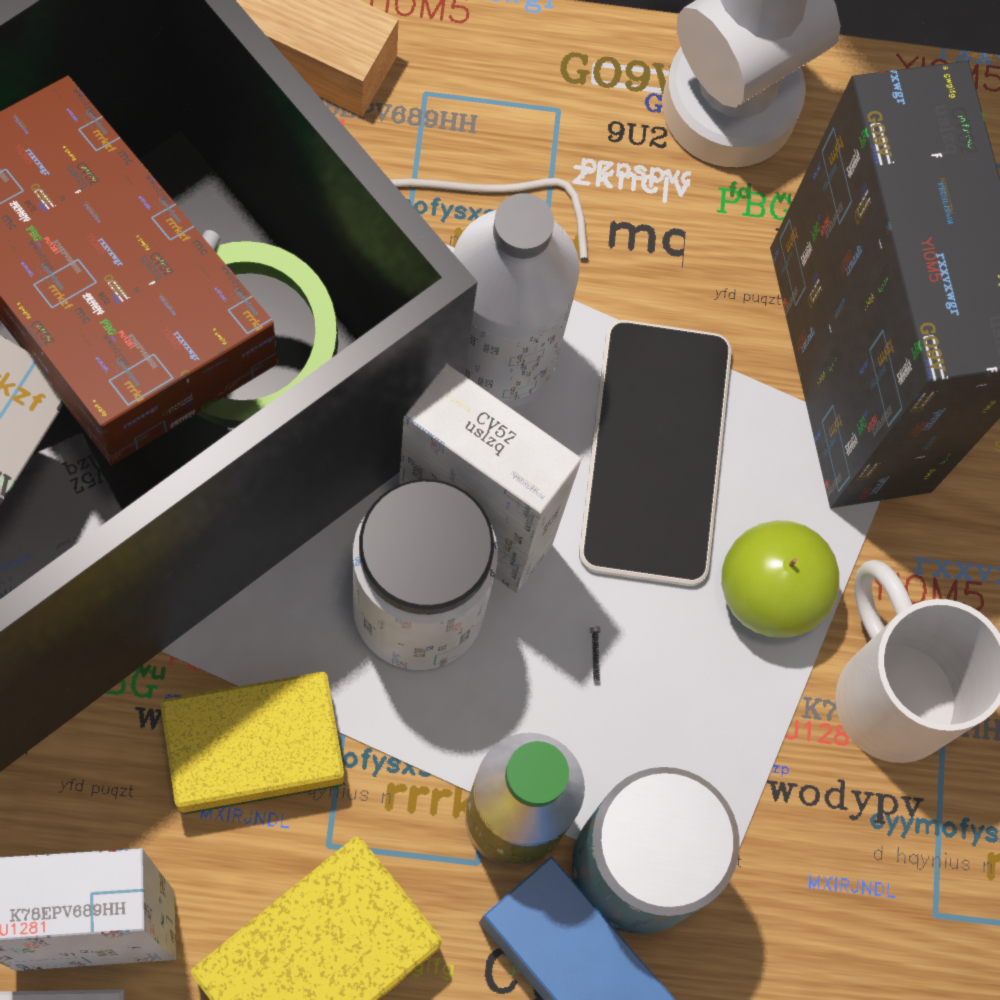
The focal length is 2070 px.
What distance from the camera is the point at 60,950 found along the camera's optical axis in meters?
1.001

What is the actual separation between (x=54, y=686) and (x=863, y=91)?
1.671 ft

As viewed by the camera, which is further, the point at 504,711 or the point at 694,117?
the point at 694,117

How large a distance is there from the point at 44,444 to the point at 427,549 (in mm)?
270

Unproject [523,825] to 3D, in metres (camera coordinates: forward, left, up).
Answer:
(1.018, -0.012, -0.160)

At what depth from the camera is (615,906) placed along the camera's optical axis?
1.051 meters

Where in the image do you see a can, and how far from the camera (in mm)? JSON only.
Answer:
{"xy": [656, 850], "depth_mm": 1026}

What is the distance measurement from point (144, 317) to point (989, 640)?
1.542 ft

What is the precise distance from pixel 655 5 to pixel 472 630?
3.795 feet

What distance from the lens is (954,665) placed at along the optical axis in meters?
1.154

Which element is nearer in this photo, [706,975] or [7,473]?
[7,473]

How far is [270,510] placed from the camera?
3.503ft

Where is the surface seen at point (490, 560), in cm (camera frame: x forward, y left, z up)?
(103.6, 0.5, -3.0)

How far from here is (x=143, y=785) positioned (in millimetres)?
1129

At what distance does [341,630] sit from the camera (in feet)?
3.806

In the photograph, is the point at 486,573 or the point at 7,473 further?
the point at 486,573

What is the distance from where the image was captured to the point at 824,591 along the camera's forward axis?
3.709ft

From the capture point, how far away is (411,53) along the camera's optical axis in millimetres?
1269
